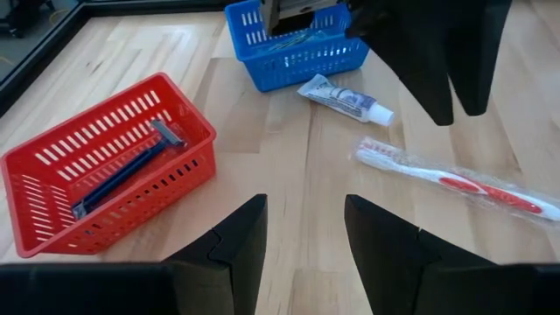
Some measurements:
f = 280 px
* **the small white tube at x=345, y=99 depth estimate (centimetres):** 28
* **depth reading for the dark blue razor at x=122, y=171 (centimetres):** 27
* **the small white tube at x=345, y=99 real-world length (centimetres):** 10
